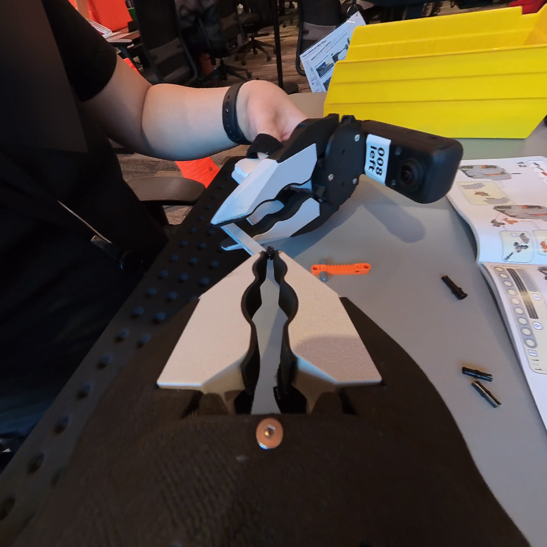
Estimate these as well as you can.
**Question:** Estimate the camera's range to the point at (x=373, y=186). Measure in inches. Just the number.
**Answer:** 11.9

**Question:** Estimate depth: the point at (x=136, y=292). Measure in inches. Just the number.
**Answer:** 8.7

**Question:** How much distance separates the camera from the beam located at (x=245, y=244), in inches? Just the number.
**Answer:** 6.5

